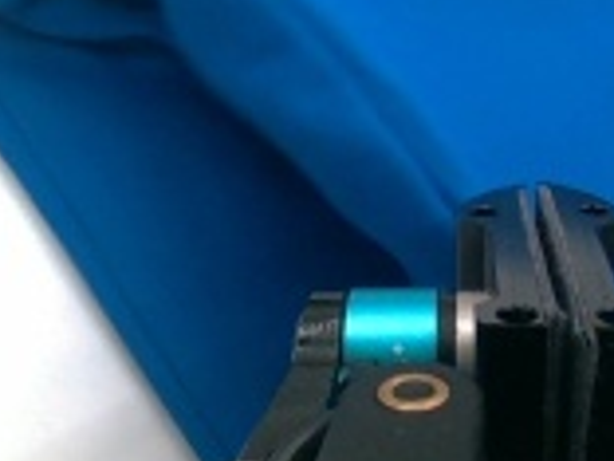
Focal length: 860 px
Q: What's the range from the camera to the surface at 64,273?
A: 16.1 cm
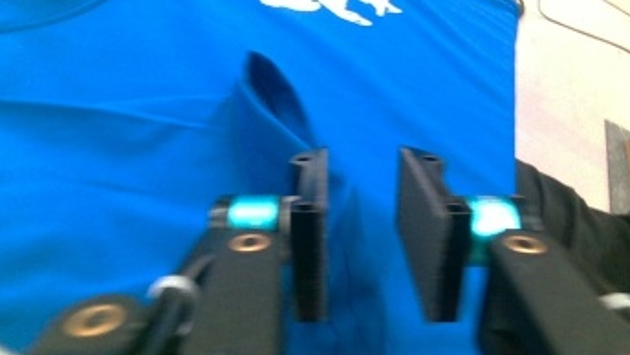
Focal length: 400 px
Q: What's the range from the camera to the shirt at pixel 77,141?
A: 13.2 cm
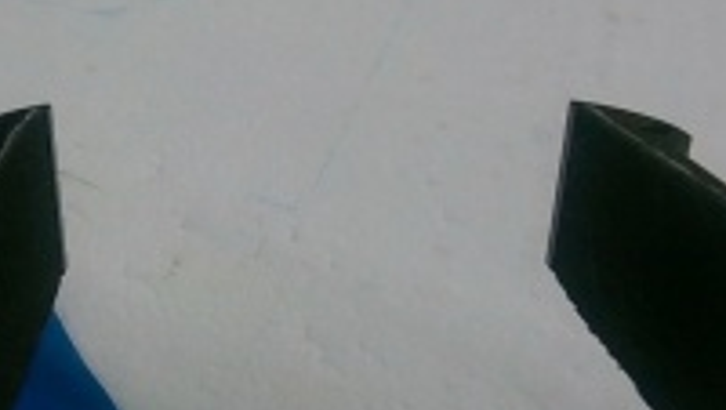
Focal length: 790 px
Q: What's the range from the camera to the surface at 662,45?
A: 25.5 cm
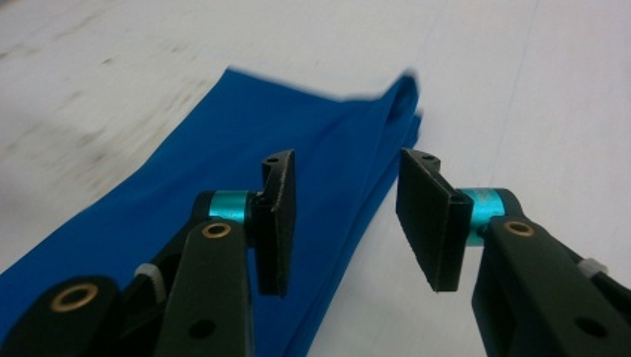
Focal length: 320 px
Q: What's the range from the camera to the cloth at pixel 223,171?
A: 21.1 cm
